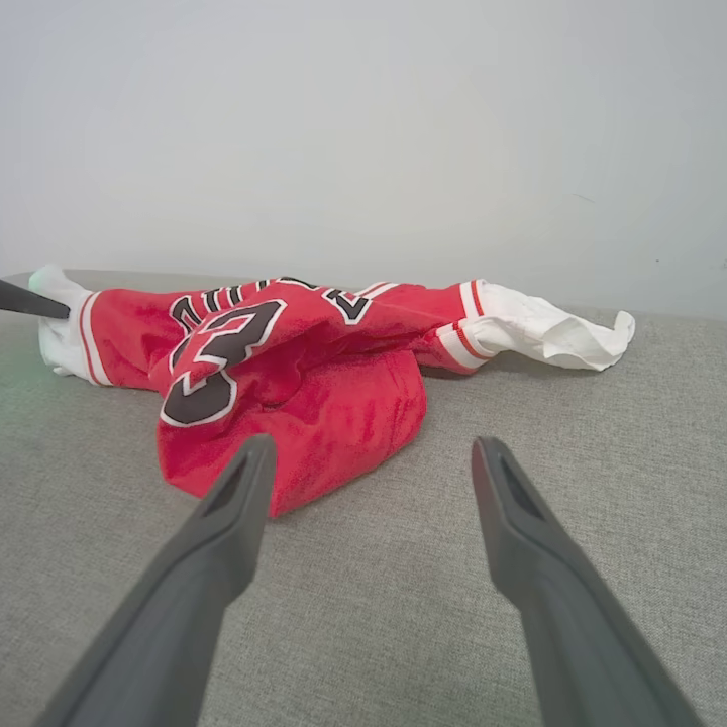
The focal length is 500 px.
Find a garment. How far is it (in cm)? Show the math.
Pixel: (281, 356)
Opposite edges: (325, 492), (332, 288)
Span in the image = √((332 − 325)² + (492 − 288)²) = 204 px
Actual span ≈ 10.2 cm
Distance from the camera = focal length × actual span ÷ span in the image = 500 × 10.2 ÷ 204 = 25.0 cm
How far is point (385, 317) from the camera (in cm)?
26.9
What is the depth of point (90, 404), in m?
0.35
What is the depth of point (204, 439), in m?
0.23
